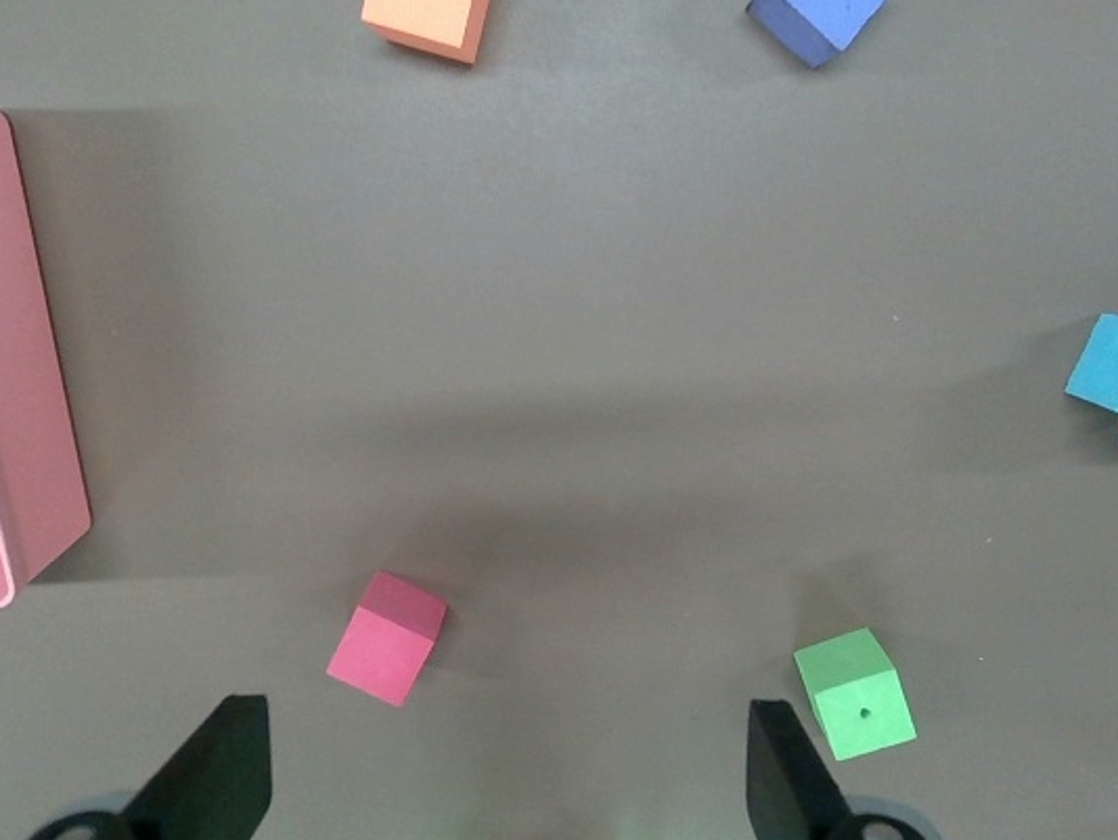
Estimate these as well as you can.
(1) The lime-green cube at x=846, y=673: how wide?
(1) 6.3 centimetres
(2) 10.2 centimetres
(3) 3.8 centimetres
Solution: 1
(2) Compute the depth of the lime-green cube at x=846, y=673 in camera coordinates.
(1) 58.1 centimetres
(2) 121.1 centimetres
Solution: 1
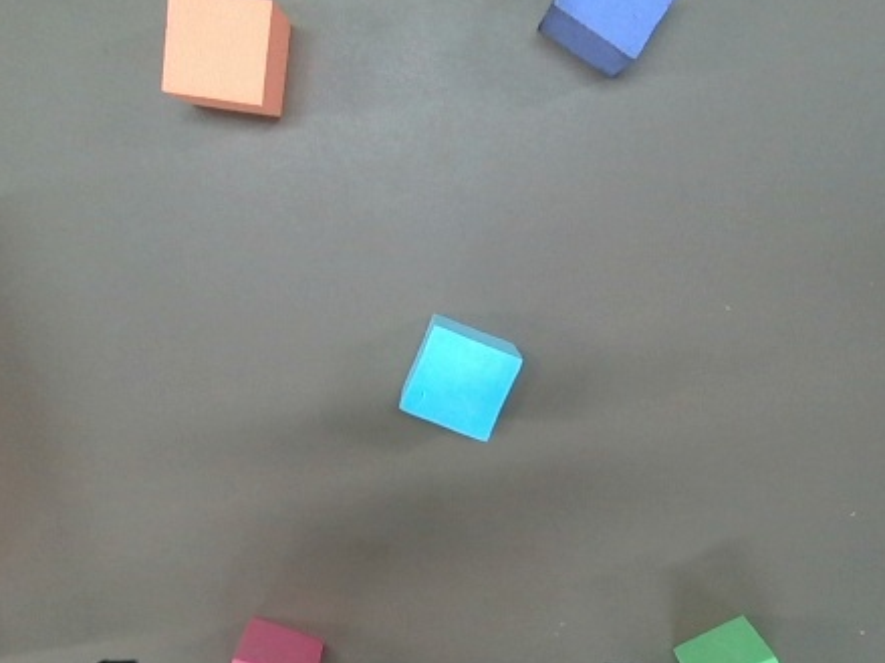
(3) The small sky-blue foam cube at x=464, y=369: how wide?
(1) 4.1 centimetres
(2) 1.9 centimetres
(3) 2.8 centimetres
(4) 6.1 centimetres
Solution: 4
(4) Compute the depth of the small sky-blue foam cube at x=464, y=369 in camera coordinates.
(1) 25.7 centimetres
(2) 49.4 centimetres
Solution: 2
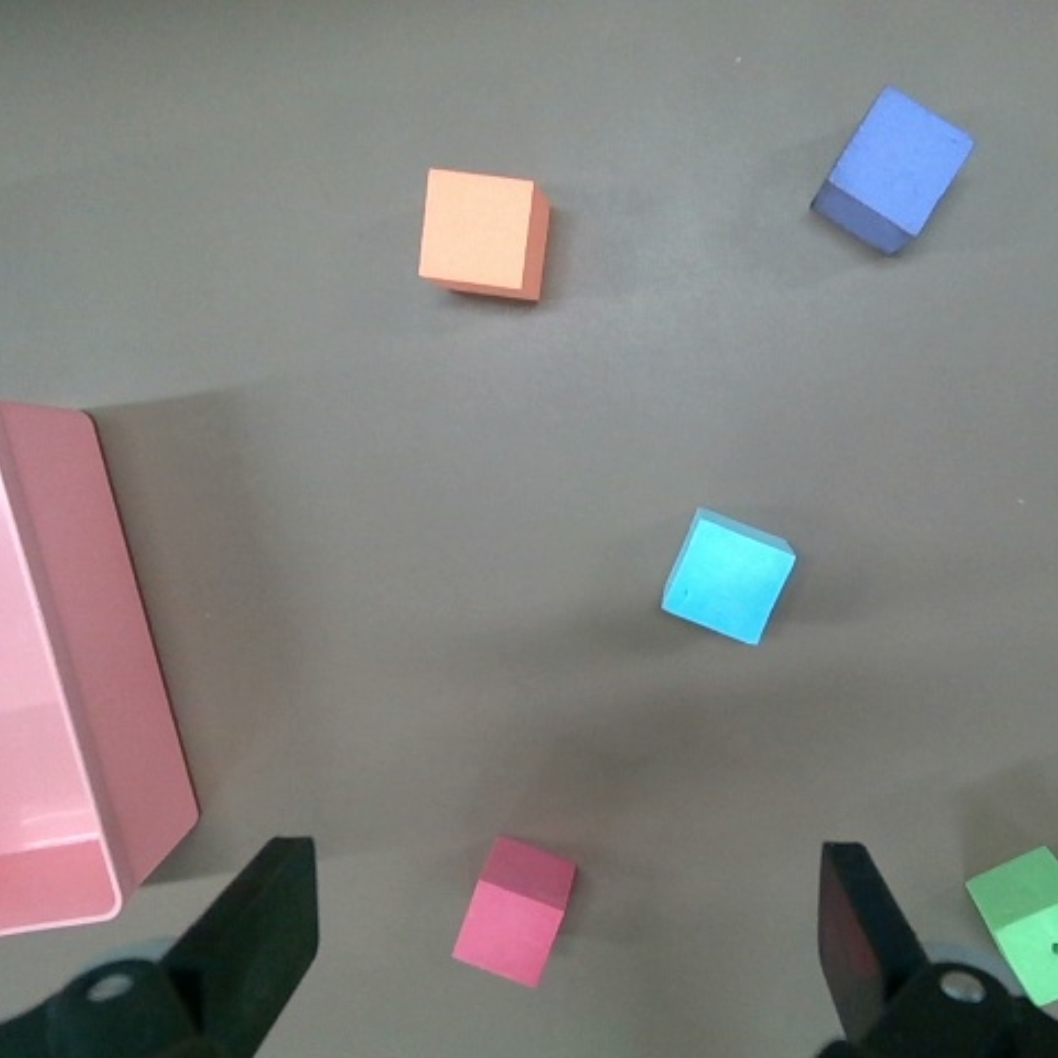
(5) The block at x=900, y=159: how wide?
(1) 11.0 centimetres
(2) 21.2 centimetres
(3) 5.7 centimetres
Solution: 3
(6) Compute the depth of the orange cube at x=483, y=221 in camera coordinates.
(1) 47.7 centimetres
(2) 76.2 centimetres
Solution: 1
